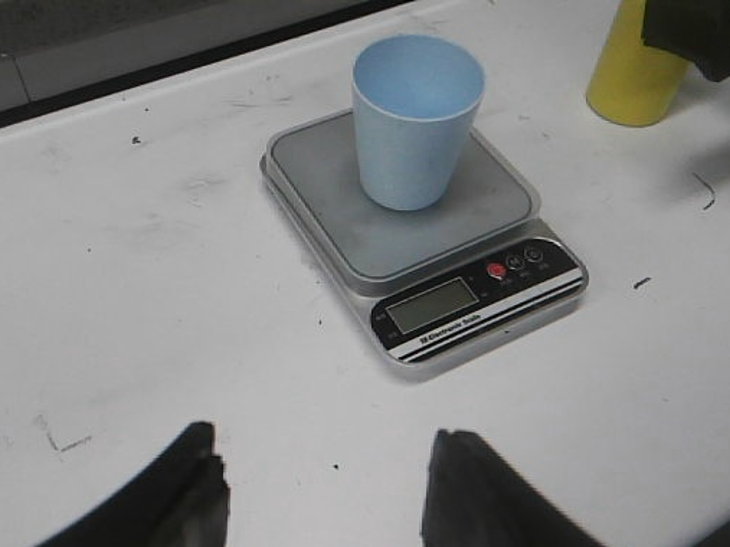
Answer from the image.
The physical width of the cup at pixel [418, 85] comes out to 6.5 cm.
